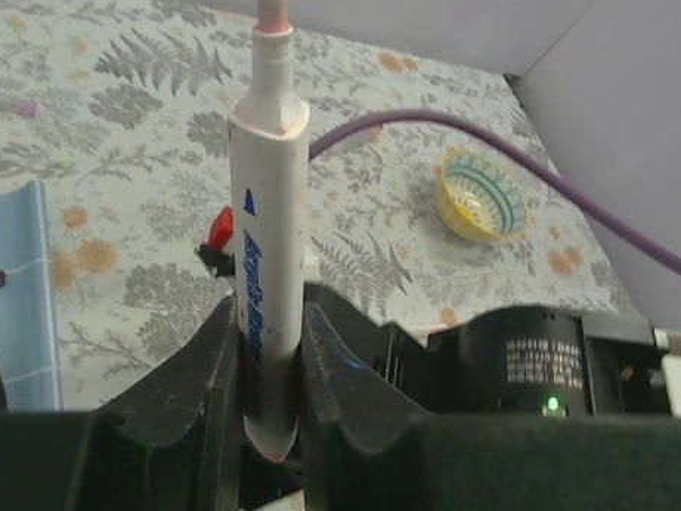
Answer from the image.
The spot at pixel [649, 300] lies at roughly 32.9 in from the camera.
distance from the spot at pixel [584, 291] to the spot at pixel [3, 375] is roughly 26.2 in
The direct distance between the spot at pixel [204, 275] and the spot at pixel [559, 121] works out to 27.5 in.
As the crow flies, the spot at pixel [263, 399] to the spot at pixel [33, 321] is 12.8 in.
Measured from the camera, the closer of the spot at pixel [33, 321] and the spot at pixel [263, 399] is the spot at pixel [263, 399].
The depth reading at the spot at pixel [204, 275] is 19.1 in.
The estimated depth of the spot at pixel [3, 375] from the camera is 14.0 in.
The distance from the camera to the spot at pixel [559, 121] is 37.7 in.
